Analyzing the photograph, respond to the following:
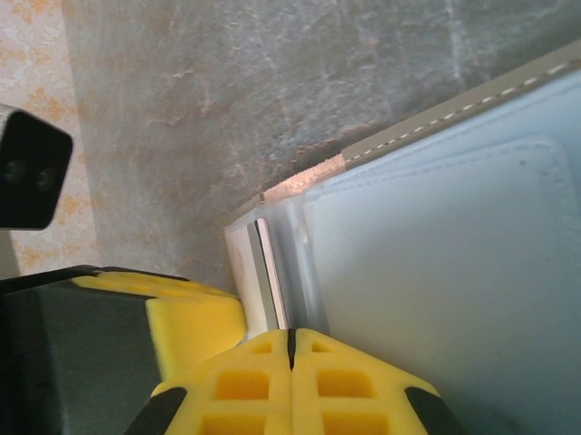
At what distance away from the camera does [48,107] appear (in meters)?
0.49

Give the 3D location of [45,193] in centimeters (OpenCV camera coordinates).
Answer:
(-10.4, -0.9, 14.7)

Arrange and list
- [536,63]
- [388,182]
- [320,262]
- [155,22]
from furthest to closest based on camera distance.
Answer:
[155,22] > [320,262] > [388,182] > [536,63]

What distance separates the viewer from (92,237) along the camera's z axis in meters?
0.56

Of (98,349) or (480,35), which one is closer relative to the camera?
(480,35)

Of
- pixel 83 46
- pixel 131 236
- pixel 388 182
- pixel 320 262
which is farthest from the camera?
pixel 83 46

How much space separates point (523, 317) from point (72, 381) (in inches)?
4.93

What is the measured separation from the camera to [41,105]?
48.5 centimetres

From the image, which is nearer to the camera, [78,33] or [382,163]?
[382,163]

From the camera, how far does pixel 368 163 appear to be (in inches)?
3.39

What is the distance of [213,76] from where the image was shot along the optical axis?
150mm

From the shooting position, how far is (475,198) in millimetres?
66

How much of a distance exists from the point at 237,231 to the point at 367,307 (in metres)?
0.07

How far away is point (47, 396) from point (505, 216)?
13.7cm

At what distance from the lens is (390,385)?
0.06 metres

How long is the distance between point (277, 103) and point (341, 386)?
3.39 inches

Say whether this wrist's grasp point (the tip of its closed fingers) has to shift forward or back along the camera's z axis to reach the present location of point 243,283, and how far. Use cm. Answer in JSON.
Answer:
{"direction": "forward", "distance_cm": 4.9}

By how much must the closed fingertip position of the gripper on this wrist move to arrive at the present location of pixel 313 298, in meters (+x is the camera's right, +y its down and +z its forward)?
(0.006, -0.010, 0.014)

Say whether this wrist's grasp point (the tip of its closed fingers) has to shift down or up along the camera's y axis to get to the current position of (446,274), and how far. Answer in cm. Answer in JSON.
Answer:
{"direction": "up", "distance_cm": 2.3}

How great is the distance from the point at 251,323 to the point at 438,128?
0.10 metres

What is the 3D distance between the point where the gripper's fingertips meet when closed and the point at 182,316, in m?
0.05

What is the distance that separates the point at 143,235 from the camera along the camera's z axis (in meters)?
0.28

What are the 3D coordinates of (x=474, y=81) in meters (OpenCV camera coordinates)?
(0.034, -0.025, 0.067)

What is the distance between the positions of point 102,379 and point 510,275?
0.388ft

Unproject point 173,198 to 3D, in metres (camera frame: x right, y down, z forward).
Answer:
(-0.072, -0.009, 0.213)

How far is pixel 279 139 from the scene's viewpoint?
12.0 cm

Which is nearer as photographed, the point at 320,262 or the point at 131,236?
the point at 320,262
